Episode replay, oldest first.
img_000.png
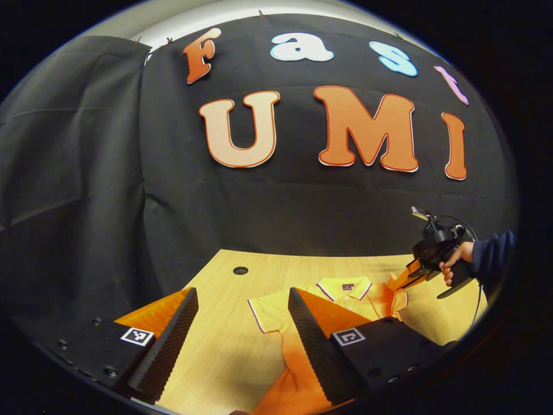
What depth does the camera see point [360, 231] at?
65.1 cm.
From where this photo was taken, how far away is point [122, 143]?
51.3 cm.
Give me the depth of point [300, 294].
13.8 cm.
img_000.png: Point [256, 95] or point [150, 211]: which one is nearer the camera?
Point [256, 95].
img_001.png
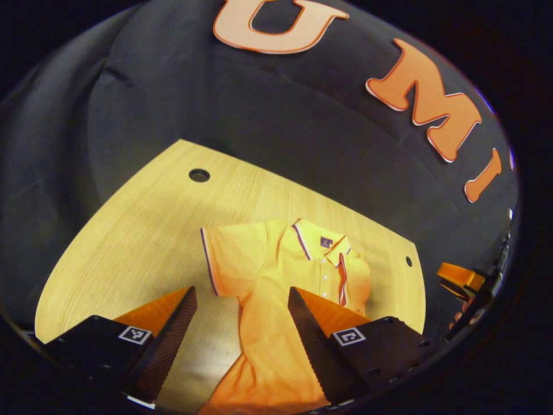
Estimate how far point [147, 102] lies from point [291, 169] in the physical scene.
50.1 cm.
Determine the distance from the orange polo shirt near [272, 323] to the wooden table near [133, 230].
32.6 cm.
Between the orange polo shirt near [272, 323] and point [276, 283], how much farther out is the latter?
5.7 cm.
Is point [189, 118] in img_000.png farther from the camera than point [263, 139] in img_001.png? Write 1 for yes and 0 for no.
1
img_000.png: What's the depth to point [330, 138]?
55.0 cm.
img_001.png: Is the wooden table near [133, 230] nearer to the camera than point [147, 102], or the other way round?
The wooden table near [133, 230].
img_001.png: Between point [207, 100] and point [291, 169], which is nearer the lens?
Point [207, 100].
